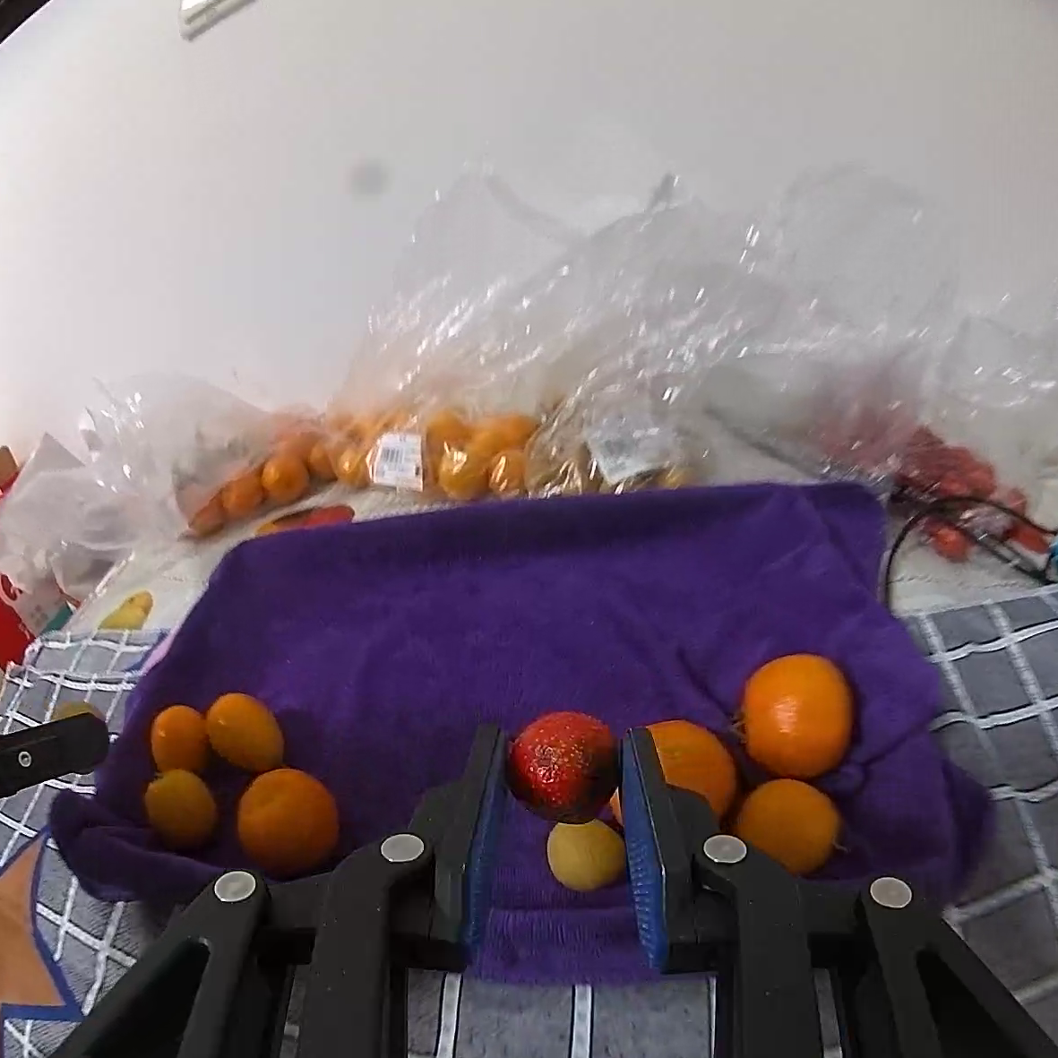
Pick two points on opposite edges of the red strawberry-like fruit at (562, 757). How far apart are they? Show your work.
Actual size ≈ 2.4 cm
Opposite edges: (562, 711), (562, 821)
Size in the image = 821 - 711 = 110 px
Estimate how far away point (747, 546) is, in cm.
25.9
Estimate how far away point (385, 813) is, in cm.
19.2
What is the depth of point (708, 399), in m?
0.28
